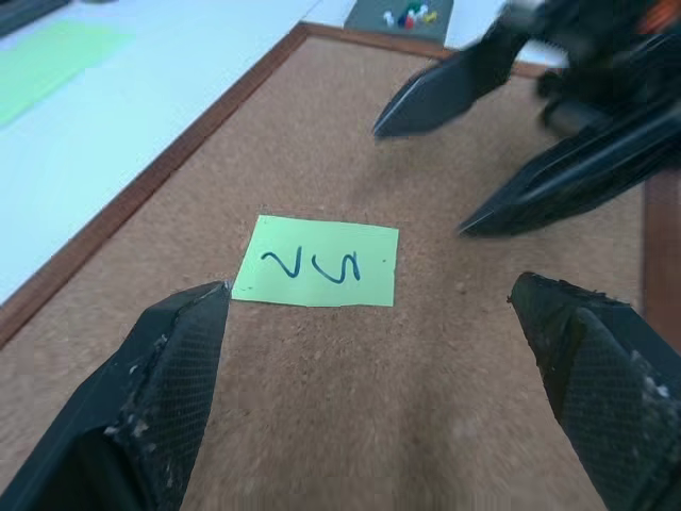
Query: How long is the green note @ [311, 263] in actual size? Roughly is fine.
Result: About 7 centimeters.
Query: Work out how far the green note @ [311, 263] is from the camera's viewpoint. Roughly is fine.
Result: About 21 centimeters.
